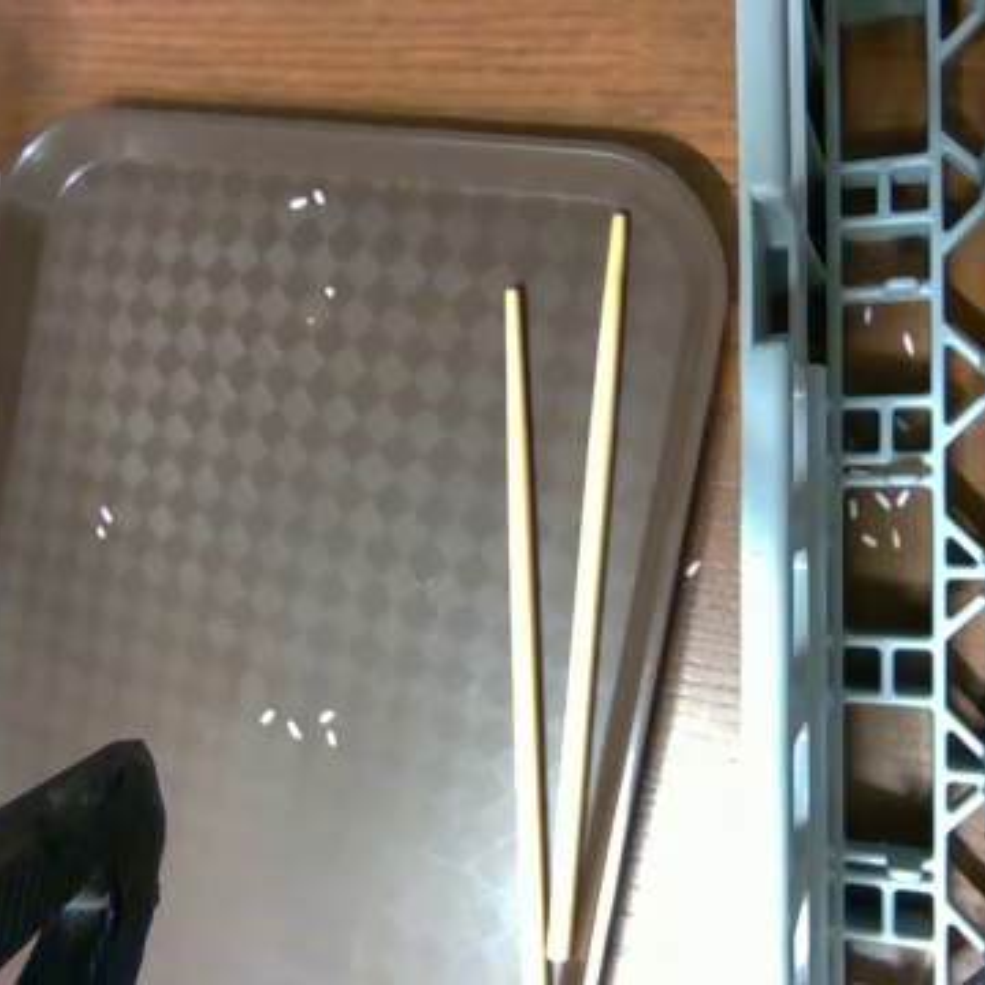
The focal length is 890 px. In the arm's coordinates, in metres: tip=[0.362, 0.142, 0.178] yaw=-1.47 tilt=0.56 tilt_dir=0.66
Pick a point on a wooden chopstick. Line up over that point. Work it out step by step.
Wooden chopstick: at (600, 450)
Spot straight below the gripper: (773, 626)
Gap right in the image ≈ -0.054 m
Gap up in the image ≈ 0.053 m
Image right, in the arm's axes = (cos(yaw), sin(yaw)) = (cos(-1.47), sin(-1.47)) = (0.101, -0.995)
Image up, in the arm's axes = (-sin(yaw), cos(yaw)) = (0.995, 0.101)
Move = gap right * image right + gap up * image up = -0.054 * (0.101, -0.995) + 0.053 * (0.995, 0.101) = (0.047, 0.059) m
Target = tip + move = (0.362, 0.142) + (0.047, 0.059) = (0.409, 0.201) m
Length of the move = sqrt(0.047^2 + 0.059^2) = 0.075 m
Lined up before moving (within 0.02 m)? 0.075 >= 0.02, so no
